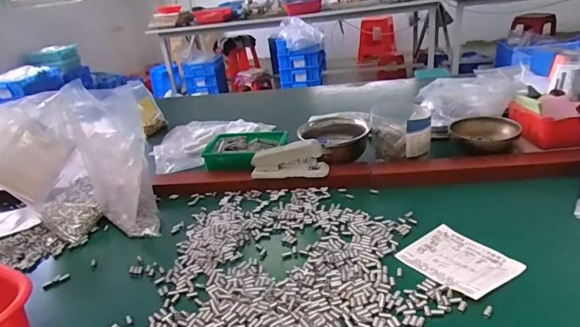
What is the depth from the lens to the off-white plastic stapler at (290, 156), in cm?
65.0
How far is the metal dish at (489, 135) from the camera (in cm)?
67.8
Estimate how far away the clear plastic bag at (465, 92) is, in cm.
75.2
